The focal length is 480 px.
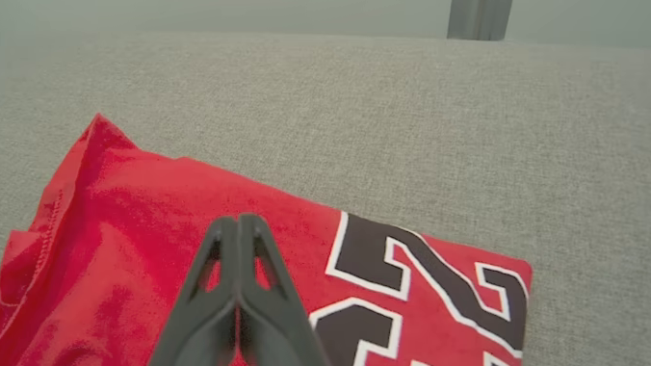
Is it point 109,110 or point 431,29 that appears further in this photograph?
point 431,29

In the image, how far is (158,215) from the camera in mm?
191

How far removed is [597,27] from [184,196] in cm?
65.8

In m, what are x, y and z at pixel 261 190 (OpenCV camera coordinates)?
(-0.027, 0.003, 0.203)

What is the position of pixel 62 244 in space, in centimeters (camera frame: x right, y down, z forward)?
(-10.8, 2.6, 18.1)

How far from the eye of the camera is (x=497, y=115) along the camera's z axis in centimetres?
32.3

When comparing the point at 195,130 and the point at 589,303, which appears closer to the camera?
the point at 589,303

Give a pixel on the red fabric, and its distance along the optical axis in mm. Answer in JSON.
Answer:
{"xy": [123, 280], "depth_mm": 166}

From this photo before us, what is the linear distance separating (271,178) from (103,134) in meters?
0.098

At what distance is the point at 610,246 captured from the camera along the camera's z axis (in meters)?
0.238

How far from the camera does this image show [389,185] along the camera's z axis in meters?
0.271

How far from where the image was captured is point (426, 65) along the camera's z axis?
388 millimetres

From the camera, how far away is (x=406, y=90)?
1.157 feet

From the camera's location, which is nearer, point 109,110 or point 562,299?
point 562,299

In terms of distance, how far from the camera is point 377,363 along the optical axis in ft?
0.524

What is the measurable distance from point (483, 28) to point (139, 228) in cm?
64.7

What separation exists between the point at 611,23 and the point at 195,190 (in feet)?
2.155

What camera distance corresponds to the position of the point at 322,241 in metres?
0.188
